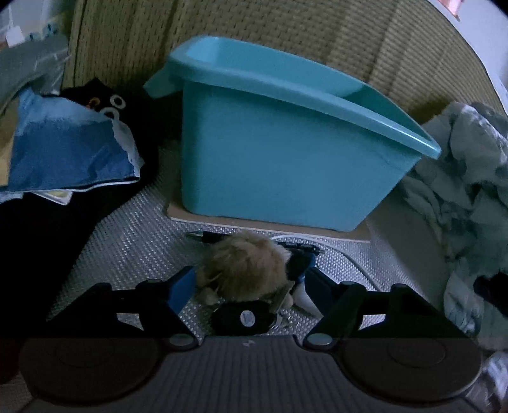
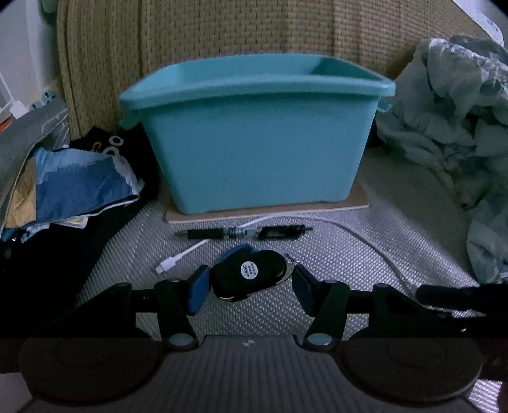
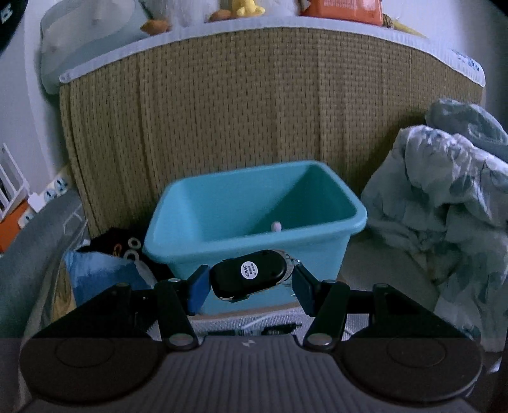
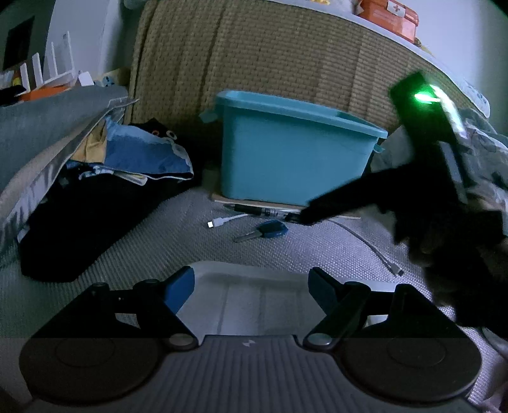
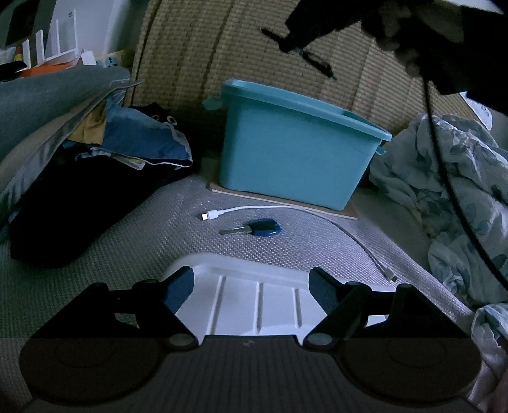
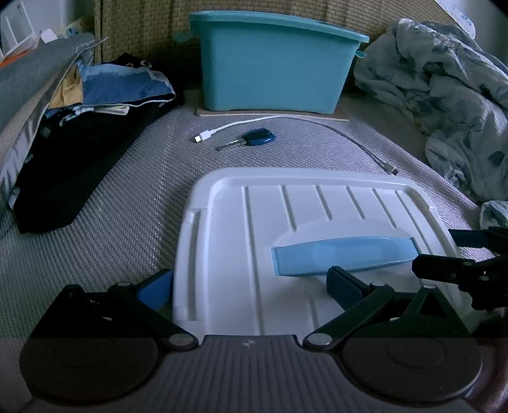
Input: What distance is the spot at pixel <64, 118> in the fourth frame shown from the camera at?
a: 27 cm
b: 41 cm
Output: a
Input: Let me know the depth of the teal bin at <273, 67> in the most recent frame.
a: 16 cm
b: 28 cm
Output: b
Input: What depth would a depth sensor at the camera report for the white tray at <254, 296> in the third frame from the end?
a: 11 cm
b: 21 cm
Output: b
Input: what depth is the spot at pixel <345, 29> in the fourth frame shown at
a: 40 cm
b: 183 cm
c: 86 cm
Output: a
